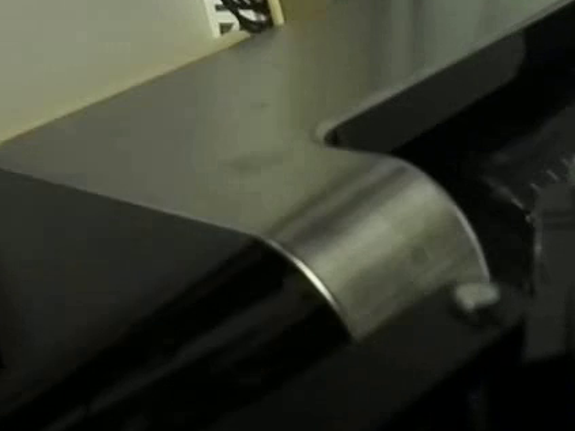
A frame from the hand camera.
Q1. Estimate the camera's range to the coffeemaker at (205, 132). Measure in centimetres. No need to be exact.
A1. 31

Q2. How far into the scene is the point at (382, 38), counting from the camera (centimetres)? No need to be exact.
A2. 36

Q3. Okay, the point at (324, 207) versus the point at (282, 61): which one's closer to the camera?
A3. point at (324, 207)

